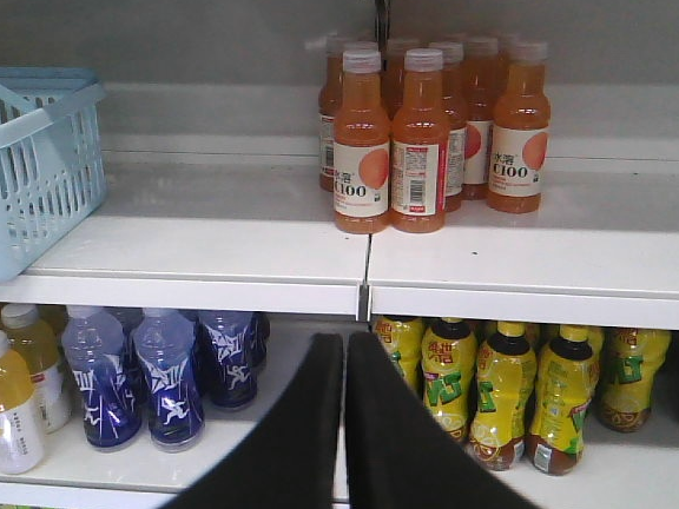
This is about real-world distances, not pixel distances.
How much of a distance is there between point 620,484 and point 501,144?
433 mm

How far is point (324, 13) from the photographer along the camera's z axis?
78.4 centimetres

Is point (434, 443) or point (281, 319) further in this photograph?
point (281, 319)

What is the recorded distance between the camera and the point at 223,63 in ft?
2.719

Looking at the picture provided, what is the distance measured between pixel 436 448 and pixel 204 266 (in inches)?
21.50

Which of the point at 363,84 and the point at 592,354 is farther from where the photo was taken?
the point at 592,354

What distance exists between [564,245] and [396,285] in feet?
0.663

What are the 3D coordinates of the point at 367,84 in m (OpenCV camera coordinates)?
(0.028, -0.177, 0.598)

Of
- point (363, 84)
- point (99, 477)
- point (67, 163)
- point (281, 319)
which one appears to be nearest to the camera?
point (363, 84)

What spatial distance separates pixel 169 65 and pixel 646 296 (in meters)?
0.683

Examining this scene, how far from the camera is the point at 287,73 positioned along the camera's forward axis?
82.6 centimetres

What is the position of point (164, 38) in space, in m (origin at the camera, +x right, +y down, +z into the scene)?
(-0.248, -0.307, 0.821)

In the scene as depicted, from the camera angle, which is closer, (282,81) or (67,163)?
(67,163)

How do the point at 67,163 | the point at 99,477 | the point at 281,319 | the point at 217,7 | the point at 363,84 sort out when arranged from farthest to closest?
the point at 281,319 > the point at 217,7 > the point at 99,477 > the point at 67,163 > the point at 363,84

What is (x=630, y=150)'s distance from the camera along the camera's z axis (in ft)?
2.689

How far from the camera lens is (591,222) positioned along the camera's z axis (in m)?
0.682

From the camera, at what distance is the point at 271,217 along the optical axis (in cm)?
71.0

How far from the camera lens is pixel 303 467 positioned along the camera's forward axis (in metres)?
0.072

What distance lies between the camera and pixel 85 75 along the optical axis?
2.259 ft

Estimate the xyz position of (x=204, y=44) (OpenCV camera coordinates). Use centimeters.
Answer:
(-19.1, -29.9, 81.9)

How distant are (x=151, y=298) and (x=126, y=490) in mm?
287

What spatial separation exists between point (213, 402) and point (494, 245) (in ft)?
1.499

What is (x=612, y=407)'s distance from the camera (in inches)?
30.38
